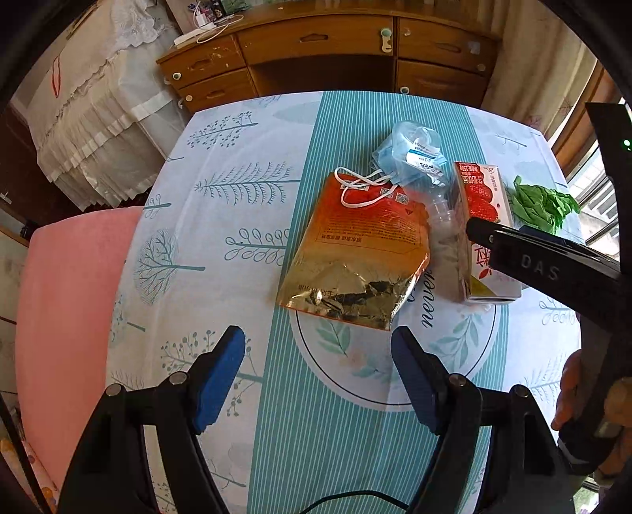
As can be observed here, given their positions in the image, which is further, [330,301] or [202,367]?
[330,301]

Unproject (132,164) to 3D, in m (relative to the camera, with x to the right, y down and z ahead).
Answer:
(-0.972, -0.548, 0.943)

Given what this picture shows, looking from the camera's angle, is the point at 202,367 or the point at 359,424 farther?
the point at 359,424

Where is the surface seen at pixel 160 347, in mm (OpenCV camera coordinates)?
(-174, 91, 224)

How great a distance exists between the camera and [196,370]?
0.08 metres

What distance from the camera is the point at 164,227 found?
10.82 inches

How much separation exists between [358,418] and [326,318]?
9.4 centimetres

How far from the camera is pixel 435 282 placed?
0.20m

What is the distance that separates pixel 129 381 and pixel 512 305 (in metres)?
0.45

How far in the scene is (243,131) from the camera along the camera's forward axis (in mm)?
306

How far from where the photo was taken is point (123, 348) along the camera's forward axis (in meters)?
0.23

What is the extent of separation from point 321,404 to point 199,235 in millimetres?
221

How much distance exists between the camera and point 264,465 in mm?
172

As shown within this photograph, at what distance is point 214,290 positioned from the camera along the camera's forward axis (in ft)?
0.77

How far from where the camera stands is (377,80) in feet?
2.09

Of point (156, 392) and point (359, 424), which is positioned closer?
point (156, 392)

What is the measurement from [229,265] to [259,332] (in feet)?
0.25
